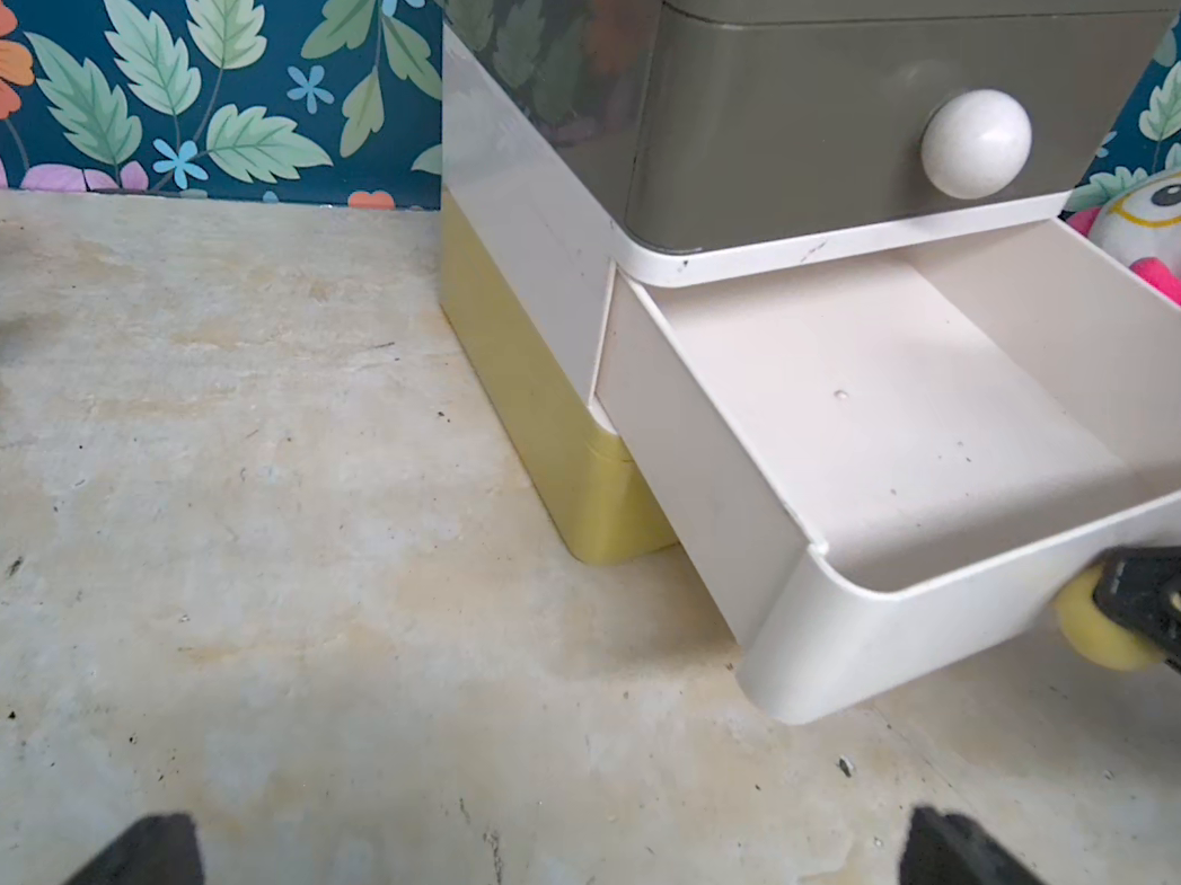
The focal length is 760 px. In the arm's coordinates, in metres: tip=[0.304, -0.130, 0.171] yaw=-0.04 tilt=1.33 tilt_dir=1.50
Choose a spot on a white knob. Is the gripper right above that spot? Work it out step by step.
White knob: at (980, 125)
Spot straight below the gripper: below the image
Gap right in the image ≈ 0.118 m
Gap up in the image ≈ 0.183 m
Image right, in the arm's axes = (cos(yaw), sin(yaw)) = (cos(-0.04), sin(-0.04)) = (0.999, -0.040)
Image up, in the arm's axes = (-sin(yaw), cos(yaw)) = (0.040, 0.999)
Move = gap right · image right + gap up · image up = 0.118 · (0.999, -0.040) + 0.183 · (0.040, 0.999) = (0.125, 0.178) m
New position = tip + move = (0.304, -0.130) + (0.125, 0.178) = (0.429, 0.048) m
Length of the move = √(0.125² + 0.178²) = 0.218 m
Lined up (within 0.02 m)? 0.218 ≥ 0.02, so no
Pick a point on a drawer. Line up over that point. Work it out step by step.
Drawer: at (906, 426)
Spot straight below the gripper: below the image
Gap right in the image ≈ 0.138 m
Gap up in the image ≈ 0.177 m
Image right, in the arm's axes = (cos(yaw), sin(yaw)) = (cos(-0.04), sin(-0.04)) = (0.999, -0.040)
Image up, in the arm's axes = (-sin(yaw), cos(yaw)) = (0.040, 0.999)
Move = gap right · image right + gap up · image up = 0.138 · (0.999, -0.040) + 0.177 · (0.040, 0.999) = (0.145, 0.171) m
New position = tip + move = (0.304, -0.130) + (0.145, 0.171) = (0.449, 0.041) m
Length of the move = √(0.145² + 0.171²) = 0.224 m
Lined up already (within 0.02 m)? 0.224 ≥ 0.02, so no
